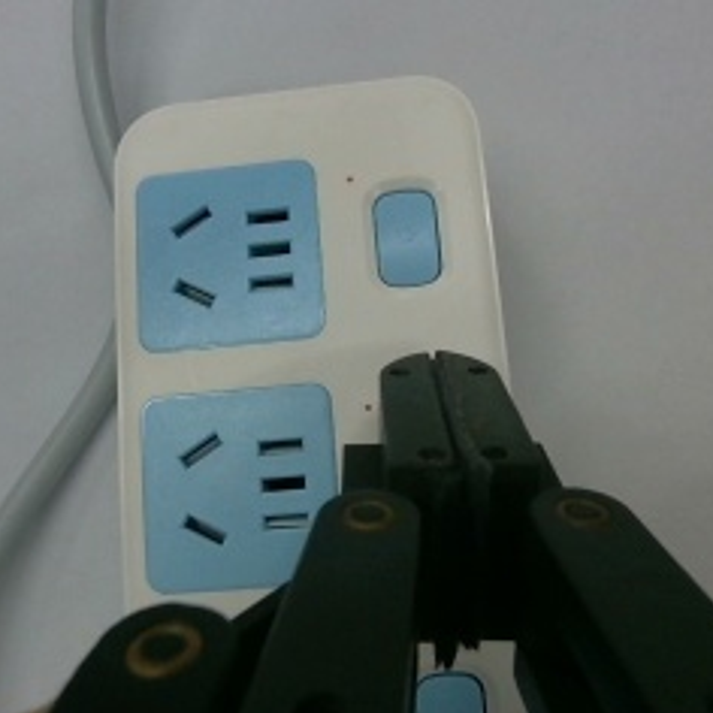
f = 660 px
In the actual world, the strip at (240, 348) is how far from the blue switch at (409, 237)? Tell me briefly.
=> I'd say 3.7cm.
will need to grip the blue switch, how wide is it
Tell me briefly.
=> About 1.1cm, judging by the image.
Guess how far the strip is from the lens. Tell me briefly.
=> Roughly 11.7cm from the viewpoint.
